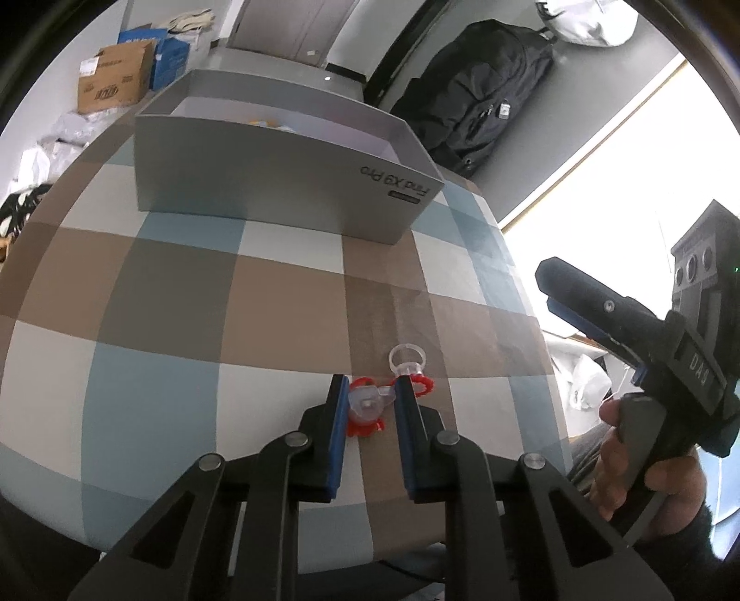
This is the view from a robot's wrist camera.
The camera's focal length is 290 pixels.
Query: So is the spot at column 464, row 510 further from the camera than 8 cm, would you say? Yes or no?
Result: no
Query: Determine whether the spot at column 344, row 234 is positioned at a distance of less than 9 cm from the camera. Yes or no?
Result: no
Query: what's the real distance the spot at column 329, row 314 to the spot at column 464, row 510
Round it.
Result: approx. 12 cm
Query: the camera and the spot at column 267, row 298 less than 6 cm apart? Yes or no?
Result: no
